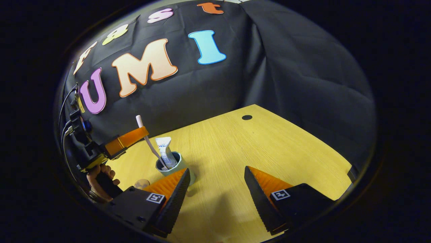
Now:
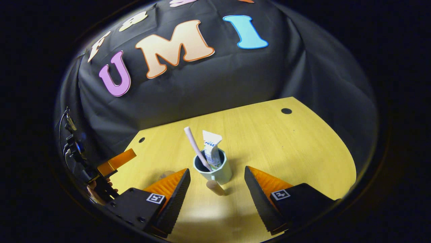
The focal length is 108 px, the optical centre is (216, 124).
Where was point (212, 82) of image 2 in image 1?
[176, 99]
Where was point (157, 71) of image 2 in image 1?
[128, 90]
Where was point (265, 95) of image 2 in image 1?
[228, 106]
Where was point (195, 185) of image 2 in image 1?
hidden
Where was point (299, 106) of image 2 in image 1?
[261, 111]
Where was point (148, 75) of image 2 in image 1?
[121, 94]
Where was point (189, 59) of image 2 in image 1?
[156, 79]
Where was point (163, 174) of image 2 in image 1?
[138, 183]
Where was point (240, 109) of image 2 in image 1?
[204, 121]
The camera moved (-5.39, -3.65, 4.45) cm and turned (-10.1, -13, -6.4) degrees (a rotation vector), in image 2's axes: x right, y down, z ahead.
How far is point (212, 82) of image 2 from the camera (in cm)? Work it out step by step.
Same point in image 1: (176, 99)
Lens distortion: too large to triangulate
Depth ~ 52.3 cm
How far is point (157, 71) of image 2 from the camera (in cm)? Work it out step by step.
Same point in image 1: (128, 90)
Lens distortion: too large to triangulate
Depth ~ 40.0 cm
